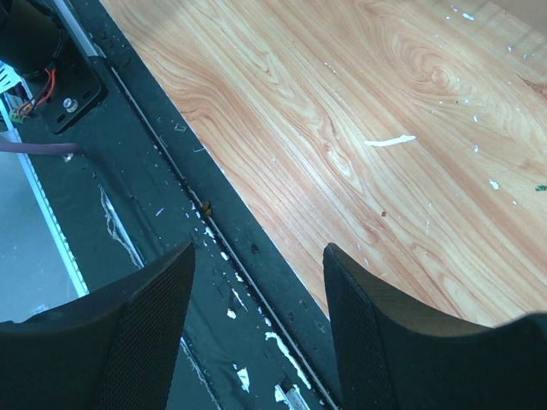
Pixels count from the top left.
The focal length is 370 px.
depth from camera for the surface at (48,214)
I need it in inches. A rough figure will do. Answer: 13 in
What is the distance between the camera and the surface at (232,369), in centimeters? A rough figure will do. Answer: 26 cm
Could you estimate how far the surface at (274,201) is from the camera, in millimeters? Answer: 275 mm
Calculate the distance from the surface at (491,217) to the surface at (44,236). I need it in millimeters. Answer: 364 mm
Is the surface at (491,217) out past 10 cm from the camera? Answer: Yes
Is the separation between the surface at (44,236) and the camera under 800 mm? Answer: Yes
